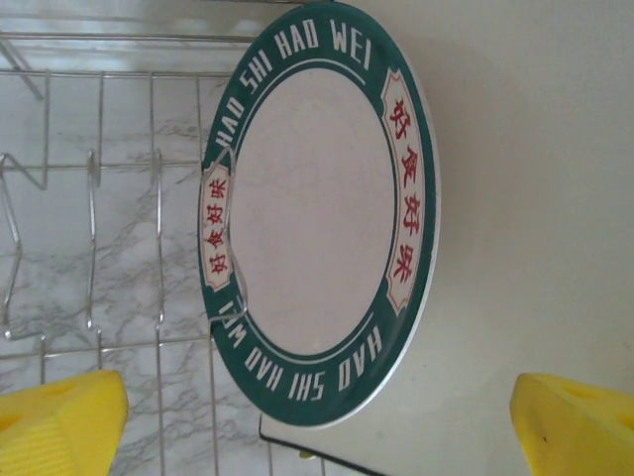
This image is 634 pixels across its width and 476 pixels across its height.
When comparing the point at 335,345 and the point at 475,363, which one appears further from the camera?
the point at 335,345

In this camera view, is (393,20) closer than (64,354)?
Yes

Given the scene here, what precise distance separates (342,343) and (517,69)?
0.108m

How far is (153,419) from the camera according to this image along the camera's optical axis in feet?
0.790

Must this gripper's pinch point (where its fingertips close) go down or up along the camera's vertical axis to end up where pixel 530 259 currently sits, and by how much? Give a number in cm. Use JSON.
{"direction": "up", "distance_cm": 3.1}

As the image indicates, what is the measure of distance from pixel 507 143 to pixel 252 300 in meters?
0.148

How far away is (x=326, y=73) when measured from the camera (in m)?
0.160

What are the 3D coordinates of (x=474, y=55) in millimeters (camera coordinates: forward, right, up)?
(123, 50, 59)

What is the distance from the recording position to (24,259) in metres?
0.244

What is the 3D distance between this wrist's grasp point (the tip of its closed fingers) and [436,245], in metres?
0.051

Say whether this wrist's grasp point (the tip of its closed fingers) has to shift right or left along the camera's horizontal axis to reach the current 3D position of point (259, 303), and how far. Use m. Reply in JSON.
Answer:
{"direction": "left", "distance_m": 0.031}

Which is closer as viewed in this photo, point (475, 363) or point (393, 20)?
point (475, 363)

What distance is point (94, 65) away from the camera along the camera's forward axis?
0.258 m

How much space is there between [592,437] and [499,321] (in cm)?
5.1

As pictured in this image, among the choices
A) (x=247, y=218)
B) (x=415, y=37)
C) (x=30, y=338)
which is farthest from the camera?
(x=30, y=338)

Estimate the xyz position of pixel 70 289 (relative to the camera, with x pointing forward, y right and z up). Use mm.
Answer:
(246, -156, -30)

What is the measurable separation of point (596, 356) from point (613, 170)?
0.151 ft

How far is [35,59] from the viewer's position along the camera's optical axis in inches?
9.65

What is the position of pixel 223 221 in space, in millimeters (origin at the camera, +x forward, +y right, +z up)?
(237, -57, 12)

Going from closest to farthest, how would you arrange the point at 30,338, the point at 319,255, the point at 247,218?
the point at 319,255 → the point at 247,218 → the point at 30,338

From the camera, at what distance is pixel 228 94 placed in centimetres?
22.1

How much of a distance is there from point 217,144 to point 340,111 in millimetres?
105

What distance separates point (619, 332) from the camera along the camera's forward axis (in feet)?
0.302

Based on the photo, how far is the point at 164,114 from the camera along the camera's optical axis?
0.272 m

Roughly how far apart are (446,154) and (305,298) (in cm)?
8.5

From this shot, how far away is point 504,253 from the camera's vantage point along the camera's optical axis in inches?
4.57

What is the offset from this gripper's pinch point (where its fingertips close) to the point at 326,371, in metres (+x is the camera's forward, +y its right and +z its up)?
(0.062, 0.003, -0.016)
